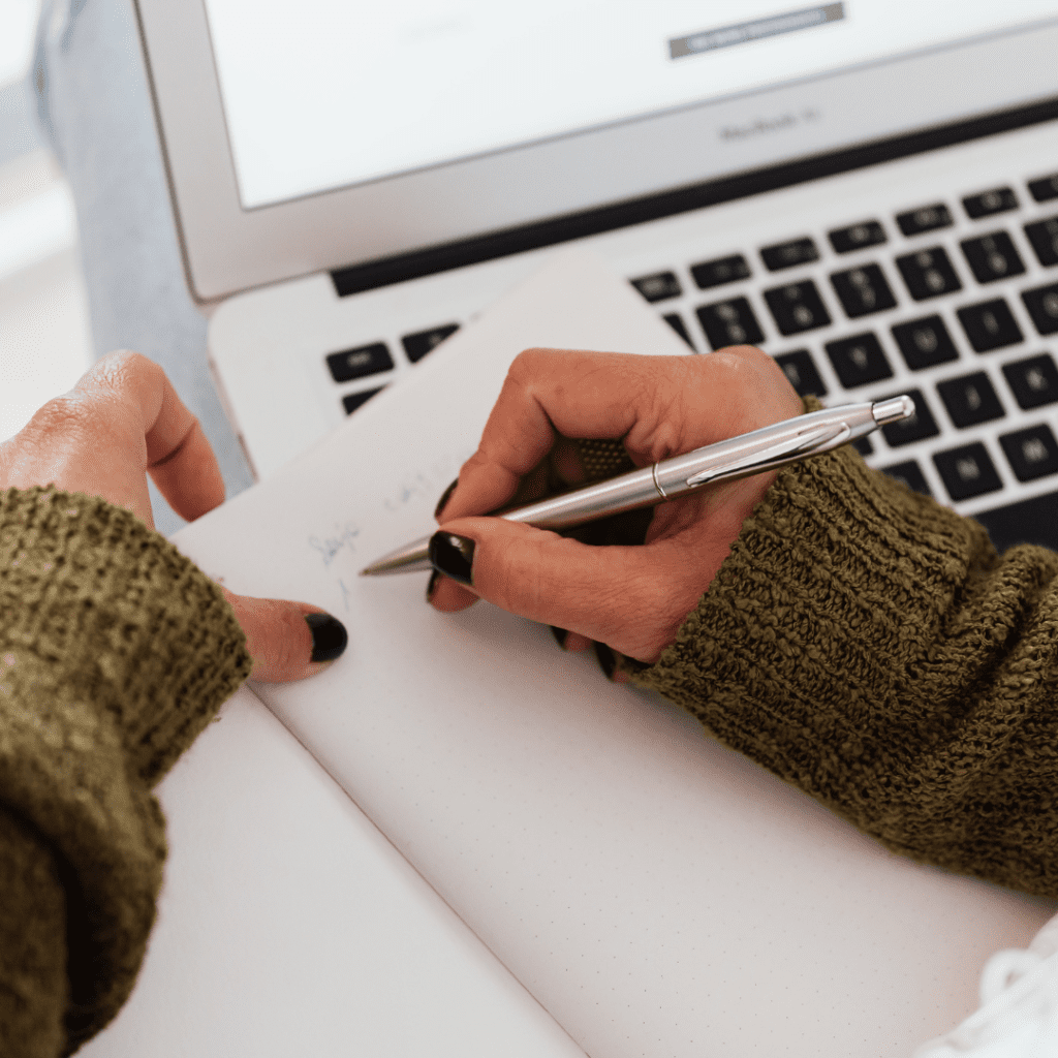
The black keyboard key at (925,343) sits 33.4 cm from the camera.
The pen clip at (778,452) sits 25.6 cm from the camera.
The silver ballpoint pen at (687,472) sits 26.0 cm from the camera.
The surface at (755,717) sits 26.8 cm from the camera.
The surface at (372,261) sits 33.5 cm from the camera.
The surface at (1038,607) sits 26.4 cm from the camera.
